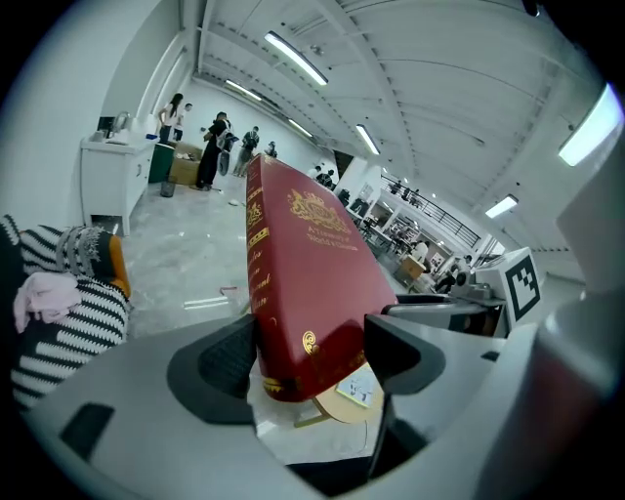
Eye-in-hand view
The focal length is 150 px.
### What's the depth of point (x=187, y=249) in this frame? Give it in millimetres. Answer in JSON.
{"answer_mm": 1131}

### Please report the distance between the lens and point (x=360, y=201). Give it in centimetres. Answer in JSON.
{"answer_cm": 466.9}

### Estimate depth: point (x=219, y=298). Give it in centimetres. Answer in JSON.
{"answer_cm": 98.1}

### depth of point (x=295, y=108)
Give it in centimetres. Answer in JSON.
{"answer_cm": 355.7}

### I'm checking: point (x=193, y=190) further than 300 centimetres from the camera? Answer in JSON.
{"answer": false}

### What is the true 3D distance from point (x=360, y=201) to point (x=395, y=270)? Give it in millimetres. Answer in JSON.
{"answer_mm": 2460}

